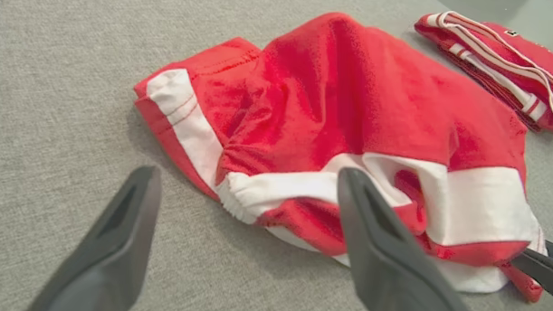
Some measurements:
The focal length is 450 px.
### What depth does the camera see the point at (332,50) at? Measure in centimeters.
roughly 20.5 centimeters

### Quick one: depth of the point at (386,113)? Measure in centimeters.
roughly 18.8 centimeters

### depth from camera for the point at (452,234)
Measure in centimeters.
roughly 20.5 centimeters

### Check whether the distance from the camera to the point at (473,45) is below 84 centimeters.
yes

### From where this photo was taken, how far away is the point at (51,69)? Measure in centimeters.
roughly 21.2 centimeters

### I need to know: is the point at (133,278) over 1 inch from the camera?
yes

